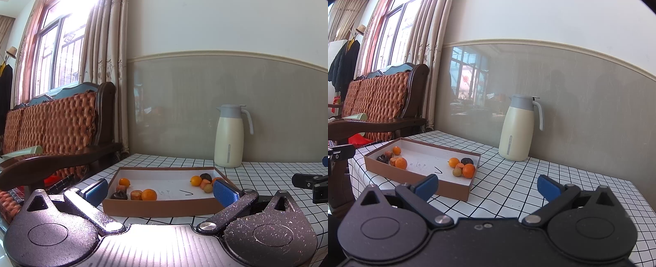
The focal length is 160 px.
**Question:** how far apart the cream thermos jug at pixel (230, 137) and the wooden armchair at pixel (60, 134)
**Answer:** 901 millimeters

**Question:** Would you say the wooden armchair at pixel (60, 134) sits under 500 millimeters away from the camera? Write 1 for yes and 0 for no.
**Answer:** 0

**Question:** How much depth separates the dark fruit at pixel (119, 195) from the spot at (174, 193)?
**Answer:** 67 millimeters

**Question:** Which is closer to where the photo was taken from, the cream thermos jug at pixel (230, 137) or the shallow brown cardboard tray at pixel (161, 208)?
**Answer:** the shallow brown cardboard tray

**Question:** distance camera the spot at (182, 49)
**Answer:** 805 millimeters

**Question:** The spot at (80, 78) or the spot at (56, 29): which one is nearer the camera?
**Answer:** the spot at (80, 78)

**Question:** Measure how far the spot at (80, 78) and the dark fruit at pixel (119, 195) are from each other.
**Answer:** 851 millimeters

